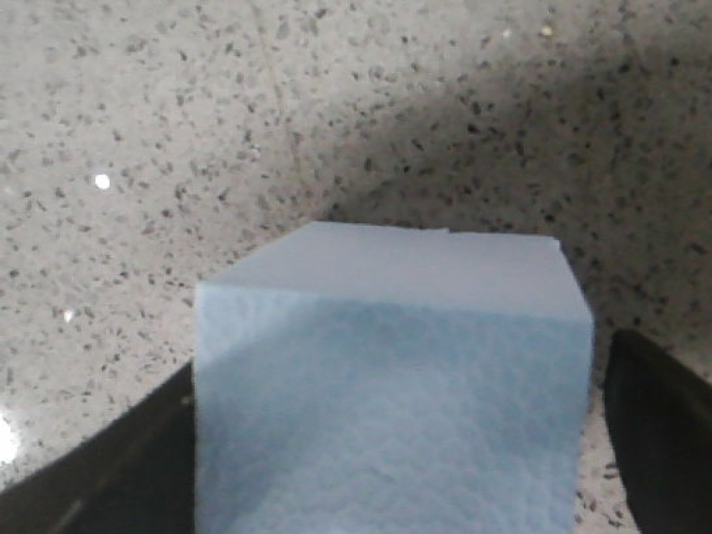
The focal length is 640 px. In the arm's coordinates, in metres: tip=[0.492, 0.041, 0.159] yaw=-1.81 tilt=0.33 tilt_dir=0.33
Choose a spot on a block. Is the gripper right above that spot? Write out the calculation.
Block: at (393, 400)
Going straight down, the gripper lands at: (430, 389)
Offset right in the picture ≈ -0.002 m
Offset up in the picture ≈ 0.006 m
Picture right, in the arm's axes = (cos(yaw), sin(yaw)) = (cos(-1.81), sin(-1.81)) = (-0.237, -0.972)
Picture up, in the arm's axes = (-sin(yaw), cos(yaw)) = (0.972, -0.237)
Move = offset right × picture right + offset up × picture up = -0.002 × (-0.237, -0.972) + 0.006 × (0.972, -0.237) = (0.006, 0.001) m
Goal = tip + move = (0.492, 0.041) + (0.006, 0.001) = (0.498, 0.042) m
Distance to move = √(0.006² + 0.001²) = 0.006 m
Lined up (within 0.02 m)? 0.006 < 0.02, so yes
